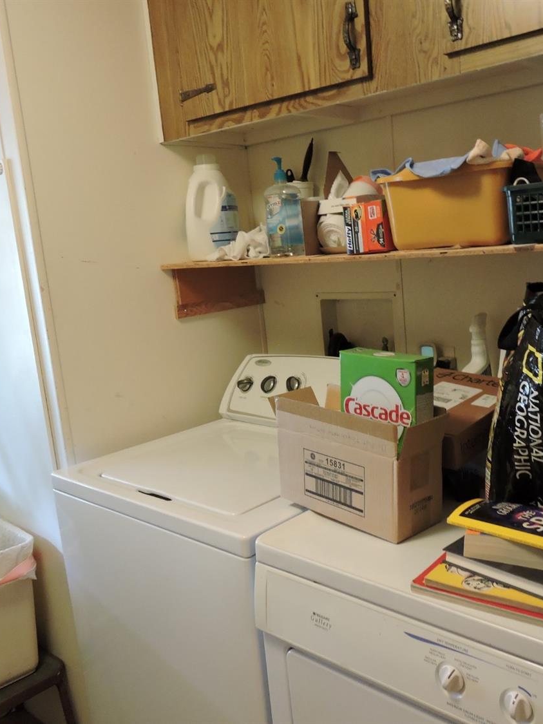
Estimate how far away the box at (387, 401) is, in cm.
116.7
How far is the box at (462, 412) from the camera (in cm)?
134.9
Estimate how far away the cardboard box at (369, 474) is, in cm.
120.1
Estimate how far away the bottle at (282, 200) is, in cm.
155.8
